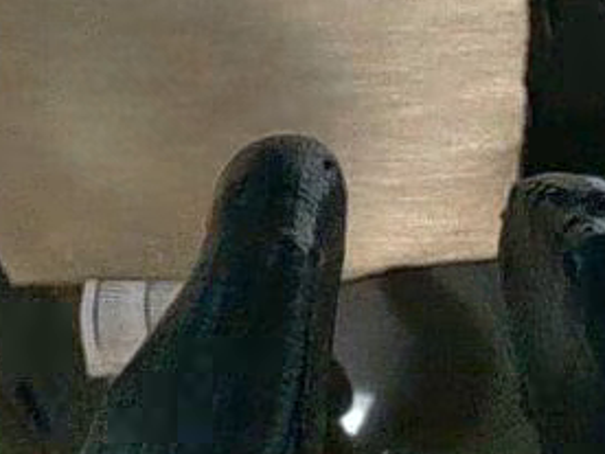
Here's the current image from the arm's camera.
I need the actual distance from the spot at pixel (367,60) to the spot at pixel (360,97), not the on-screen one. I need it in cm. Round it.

Approximately 2 cm.

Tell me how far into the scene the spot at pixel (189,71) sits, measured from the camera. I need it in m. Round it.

I'd say 0.41 m.

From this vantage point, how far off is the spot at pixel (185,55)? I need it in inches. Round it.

Depth: 16 in.

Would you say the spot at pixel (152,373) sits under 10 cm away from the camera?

Yes.

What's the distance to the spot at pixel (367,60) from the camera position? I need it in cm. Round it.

39 cm.

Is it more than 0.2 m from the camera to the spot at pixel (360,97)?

Yes.

